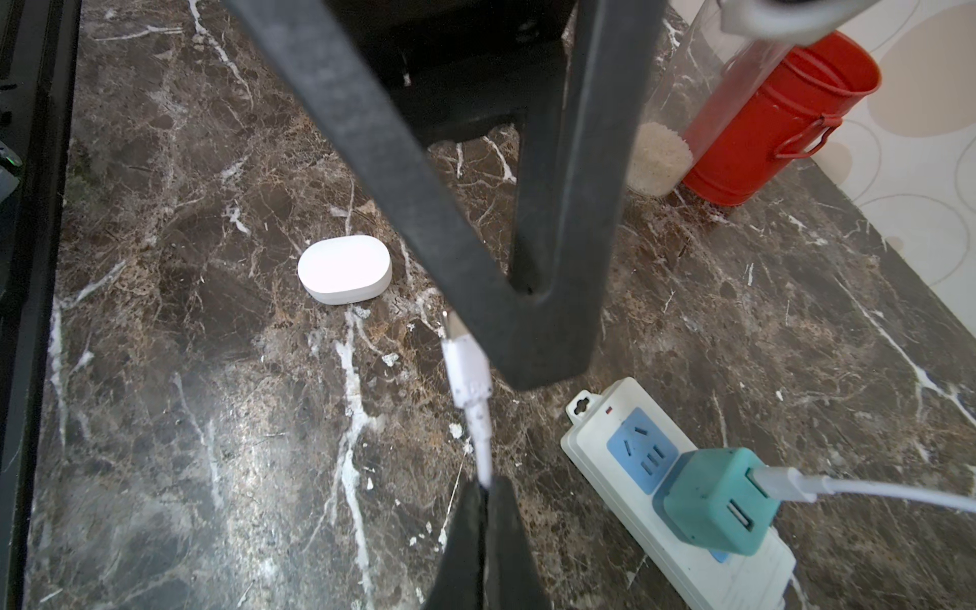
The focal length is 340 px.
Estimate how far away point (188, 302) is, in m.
0.230
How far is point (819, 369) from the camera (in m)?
0.282
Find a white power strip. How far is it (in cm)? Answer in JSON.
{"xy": [733, 581], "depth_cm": 18.3}
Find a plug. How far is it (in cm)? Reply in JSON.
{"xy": [713, 507], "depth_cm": 15.3}
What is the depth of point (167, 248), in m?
0.243
